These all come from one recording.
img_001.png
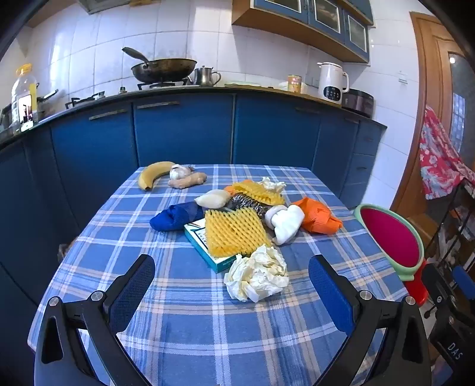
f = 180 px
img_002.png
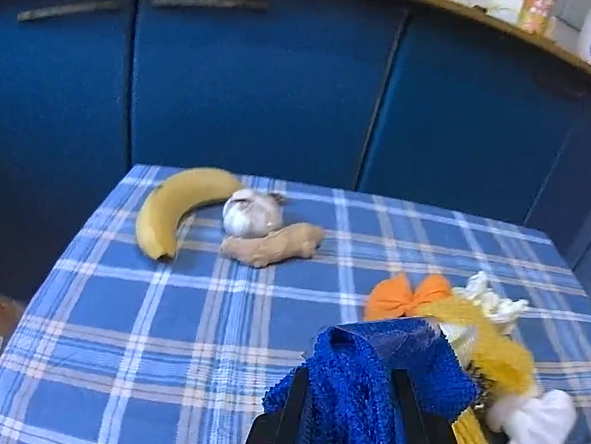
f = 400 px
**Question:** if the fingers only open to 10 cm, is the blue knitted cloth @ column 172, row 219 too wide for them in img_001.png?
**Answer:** no

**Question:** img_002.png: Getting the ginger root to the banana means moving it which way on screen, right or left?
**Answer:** left

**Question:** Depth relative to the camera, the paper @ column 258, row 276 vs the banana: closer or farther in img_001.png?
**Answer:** closer

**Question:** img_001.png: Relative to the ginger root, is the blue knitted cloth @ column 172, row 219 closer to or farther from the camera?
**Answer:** closer

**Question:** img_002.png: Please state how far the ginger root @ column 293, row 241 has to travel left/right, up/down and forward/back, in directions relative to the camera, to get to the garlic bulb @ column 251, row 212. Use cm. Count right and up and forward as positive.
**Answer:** -4, 3, 0

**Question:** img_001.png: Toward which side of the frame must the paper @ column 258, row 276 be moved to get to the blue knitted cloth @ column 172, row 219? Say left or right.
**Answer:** left

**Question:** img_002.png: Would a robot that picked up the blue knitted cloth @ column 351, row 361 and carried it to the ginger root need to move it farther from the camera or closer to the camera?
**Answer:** farther

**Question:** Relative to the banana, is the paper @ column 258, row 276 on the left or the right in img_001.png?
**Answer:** right

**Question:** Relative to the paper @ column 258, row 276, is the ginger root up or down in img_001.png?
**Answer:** up

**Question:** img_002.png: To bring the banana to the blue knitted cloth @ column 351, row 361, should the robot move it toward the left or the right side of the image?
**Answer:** right

